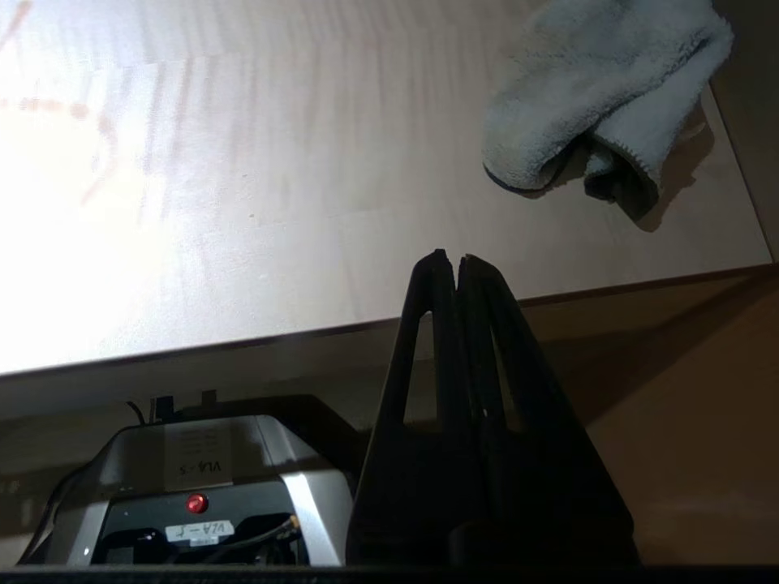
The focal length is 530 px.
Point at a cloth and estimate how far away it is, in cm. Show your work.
Position in the image: (604, 89)
Opposite edges: (518, 50), (682, 130)
Size in the image = sqrt((682 - 518)**2 + (130 - 50)**2) = 182 px
Real size ~ 10.1 cm
Depth = focal length * real size / size in the image = 530 * 10.1 / 182 = 29.4 cm
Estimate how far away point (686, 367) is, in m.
0.457
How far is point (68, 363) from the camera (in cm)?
29.9
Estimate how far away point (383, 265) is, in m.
0.315
